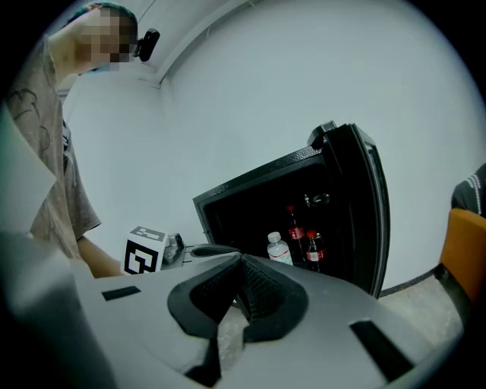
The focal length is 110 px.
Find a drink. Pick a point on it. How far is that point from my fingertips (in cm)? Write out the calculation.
Where the fingertips would meet: at (236, 249), depth ≈ 10.7 cm
Drink: at (279, 248), depth ≈ 34.5 cm
Ahead = object depth − fingertip depth = 34.5 − 10.7 = 23.8 cm
Right of the fingertips ≈ 12.2 cm
Down from the fingertips ≈ 11.8 cm
Distance = √(ahead² + right² + down²) = √(23.8² + 12.2² + 11.8²) = 29.2 cm
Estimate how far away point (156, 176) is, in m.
0.799
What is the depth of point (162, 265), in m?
0.123
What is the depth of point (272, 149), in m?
0.603
